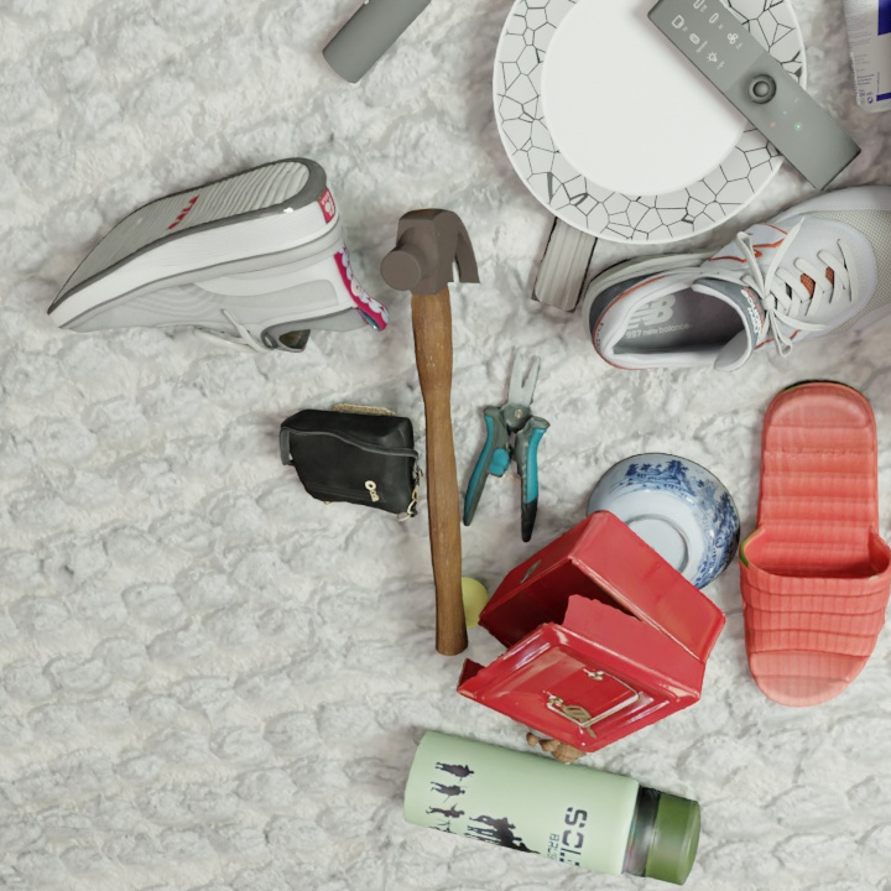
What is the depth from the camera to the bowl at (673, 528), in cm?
81.1
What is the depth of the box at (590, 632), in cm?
80.3
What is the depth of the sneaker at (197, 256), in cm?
80.3
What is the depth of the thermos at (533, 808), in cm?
91.2
